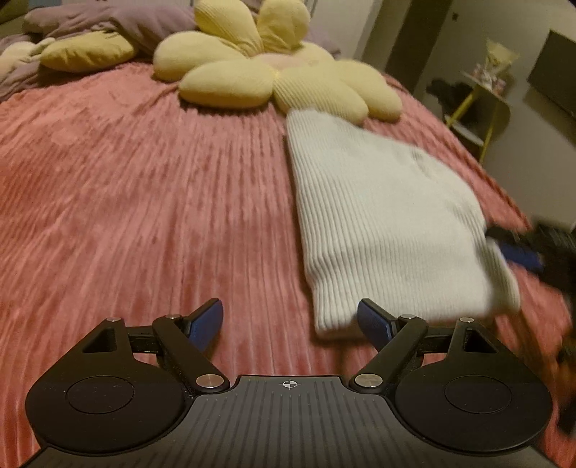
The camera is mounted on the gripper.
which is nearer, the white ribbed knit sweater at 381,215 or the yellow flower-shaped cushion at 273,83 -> white ribbed knit sweater
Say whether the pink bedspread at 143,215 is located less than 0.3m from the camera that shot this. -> Yes
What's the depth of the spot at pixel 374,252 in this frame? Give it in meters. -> 0.168
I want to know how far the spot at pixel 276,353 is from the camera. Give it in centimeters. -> 15.9
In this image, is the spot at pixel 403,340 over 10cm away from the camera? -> No
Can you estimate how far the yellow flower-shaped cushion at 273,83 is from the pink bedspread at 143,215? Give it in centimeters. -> 31.8
